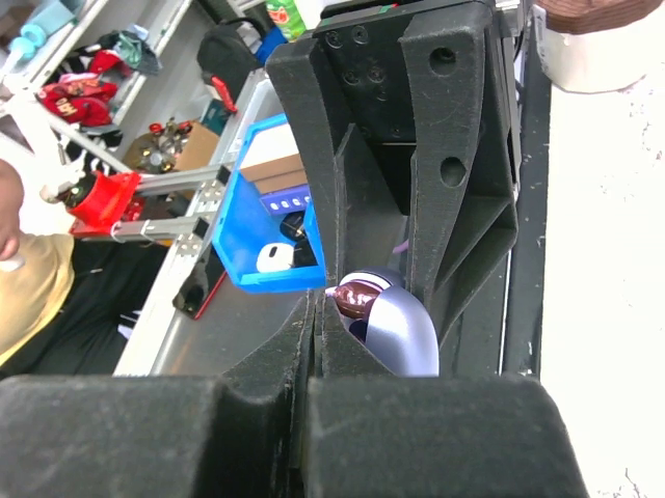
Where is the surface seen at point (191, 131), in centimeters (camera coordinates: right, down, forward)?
(-67.4, -56.3, 190.6)

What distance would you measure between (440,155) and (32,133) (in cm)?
88.5

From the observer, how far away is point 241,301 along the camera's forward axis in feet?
1.969

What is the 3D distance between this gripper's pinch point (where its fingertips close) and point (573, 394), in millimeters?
313

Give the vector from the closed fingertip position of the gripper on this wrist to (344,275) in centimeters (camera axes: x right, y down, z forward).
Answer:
(1.0, -1.0, 1.1)

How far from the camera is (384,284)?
143 millimetres

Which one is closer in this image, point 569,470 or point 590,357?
point 569,470

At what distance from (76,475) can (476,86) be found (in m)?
0.117

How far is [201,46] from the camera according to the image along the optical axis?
78.03 inches

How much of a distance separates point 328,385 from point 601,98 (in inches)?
22.57

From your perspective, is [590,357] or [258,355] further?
[590,357]

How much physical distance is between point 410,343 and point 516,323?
0.329 meters

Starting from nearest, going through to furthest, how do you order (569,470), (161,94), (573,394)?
(569,470) < (573,394) < (161,94)

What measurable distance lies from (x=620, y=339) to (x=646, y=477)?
0.106 metres

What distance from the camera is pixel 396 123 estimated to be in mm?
147

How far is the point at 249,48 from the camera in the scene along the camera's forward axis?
6.469ft

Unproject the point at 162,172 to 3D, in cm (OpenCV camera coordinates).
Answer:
(-79.0, -35.9, 185.7)

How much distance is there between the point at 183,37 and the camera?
2420mm

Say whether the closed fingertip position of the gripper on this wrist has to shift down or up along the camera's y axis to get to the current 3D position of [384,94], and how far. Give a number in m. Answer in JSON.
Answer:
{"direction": "up", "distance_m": 0.073}

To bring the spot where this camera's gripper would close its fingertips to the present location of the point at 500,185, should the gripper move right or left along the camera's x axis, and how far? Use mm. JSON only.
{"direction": "right", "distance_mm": 68}

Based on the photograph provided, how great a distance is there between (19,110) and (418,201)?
88.2 cm

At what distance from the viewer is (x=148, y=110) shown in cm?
221.9

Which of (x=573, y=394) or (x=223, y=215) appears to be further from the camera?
(x=223, y=215)

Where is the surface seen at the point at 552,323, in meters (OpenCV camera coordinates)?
(0.207, 0.069, 0.386)

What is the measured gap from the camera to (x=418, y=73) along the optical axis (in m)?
0.115

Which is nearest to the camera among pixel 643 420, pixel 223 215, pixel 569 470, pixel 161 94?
pixel 569 470

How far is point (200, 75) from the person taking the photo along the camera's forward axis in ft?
8.284
